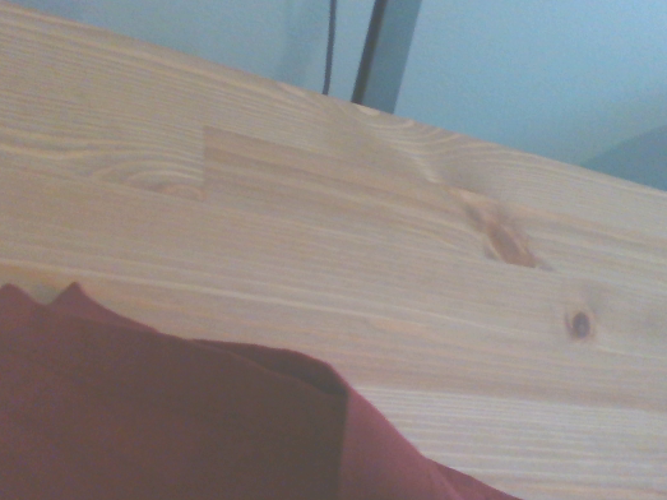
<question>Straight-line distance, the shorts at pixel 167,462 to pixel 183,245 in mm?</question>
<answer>Approximately 102 millimeters</answer>
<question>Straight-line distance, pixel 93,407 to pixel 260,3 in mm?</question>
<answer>Approximately 571 millimeters</answer>
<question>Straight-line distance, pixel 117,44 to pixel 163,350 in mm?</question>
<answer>Approximately 174 millimeters</answer>
